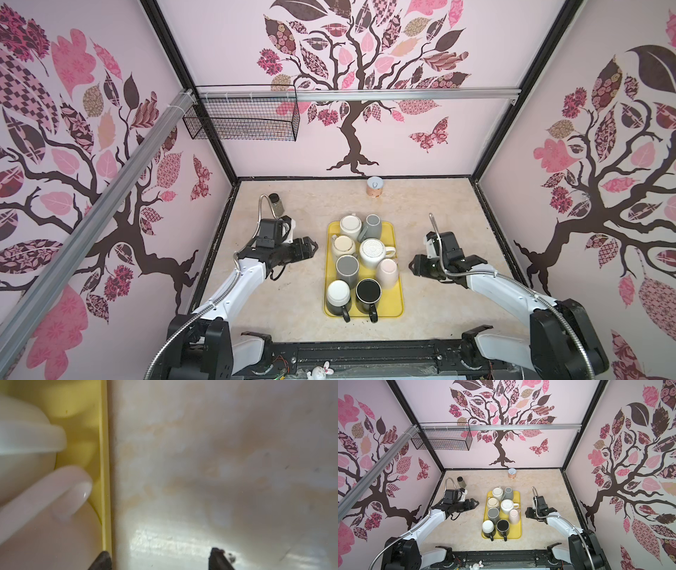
the yellow tray at x=104, y=400 relative offset (hand frame) - Left: 38 mm, then up: 49 mm, then forward: 85 mm.
